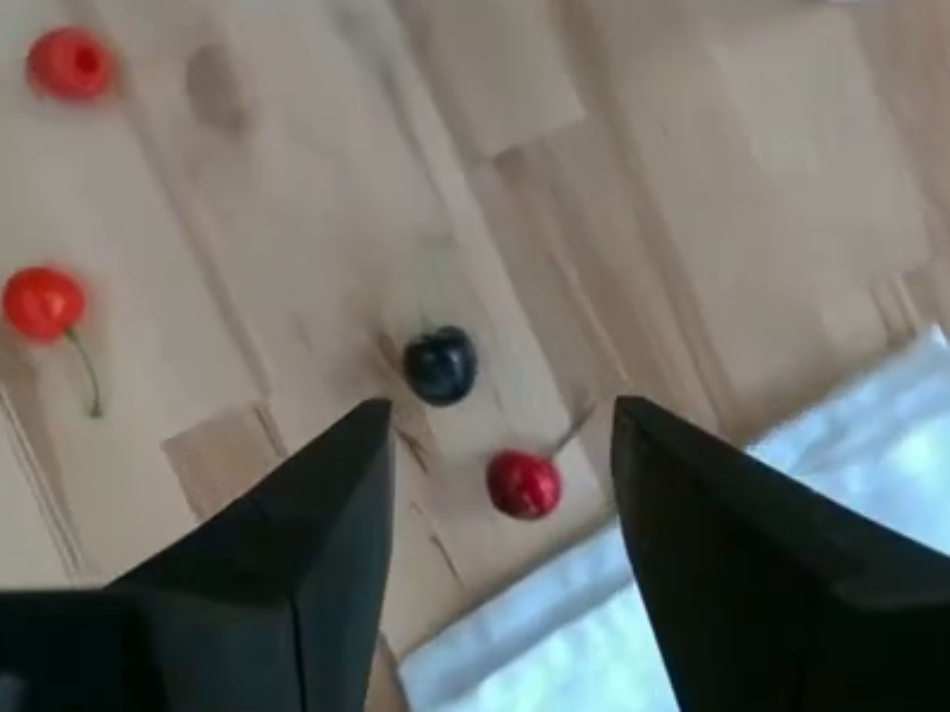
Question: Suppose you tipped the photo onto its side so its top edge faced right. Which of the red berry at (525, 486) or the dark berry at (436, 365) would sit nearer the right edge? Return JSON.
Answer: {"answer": "the dark berry"}

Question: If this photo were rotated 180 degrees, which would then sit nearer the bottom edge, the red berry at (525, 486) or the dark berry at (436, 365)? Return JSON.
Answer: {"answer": "the dark berry"}

